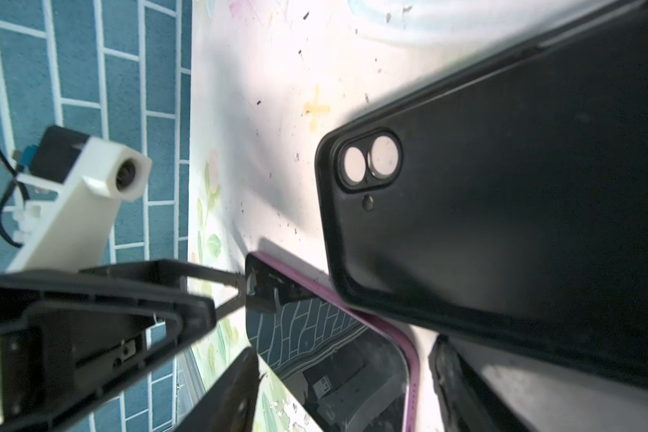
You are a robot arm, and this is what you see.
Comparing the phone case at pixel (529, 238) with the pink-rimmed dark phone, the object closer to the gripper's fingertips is the pink-rimmed dark phone.
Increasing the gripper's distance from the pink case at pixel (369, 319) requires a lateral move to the left.
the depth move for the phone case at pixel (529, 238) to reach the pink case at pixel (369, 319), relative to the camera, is farther
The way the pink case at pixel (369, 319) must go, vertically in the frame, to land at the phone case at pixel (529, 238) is up.
